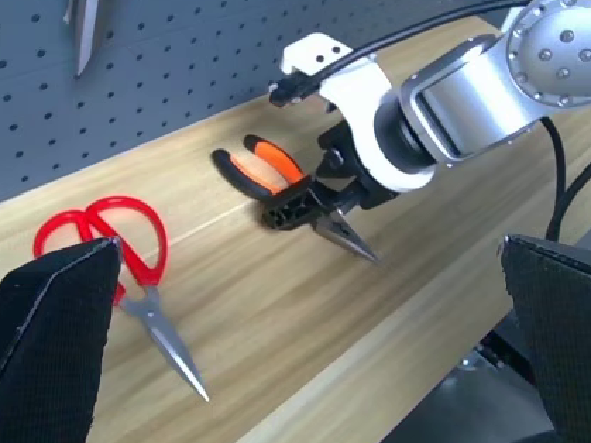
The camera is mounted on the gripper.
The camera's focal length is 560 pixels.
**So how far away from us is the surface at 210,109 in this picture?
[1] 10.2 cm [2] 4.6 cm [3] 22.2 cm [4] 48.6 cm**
[4] 48.6 cm

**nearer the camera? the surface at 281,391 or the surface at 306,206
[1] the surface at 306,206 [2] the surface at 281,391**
[2] the surface at 281,391

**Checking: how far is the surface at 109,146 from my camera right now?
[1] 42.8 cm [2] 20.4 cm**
[1] 42.8 cm

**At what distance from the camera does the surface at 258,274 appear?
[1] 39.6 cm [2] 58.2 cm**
[1] 39.6 cm

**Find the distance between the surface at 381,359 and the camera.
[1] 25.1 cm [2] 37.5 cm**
[2] 37.5 cm

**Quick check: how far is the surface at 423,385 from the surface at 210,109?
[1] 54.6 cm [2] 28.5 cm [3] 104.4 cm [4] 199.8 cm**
[2] 28.5 cm

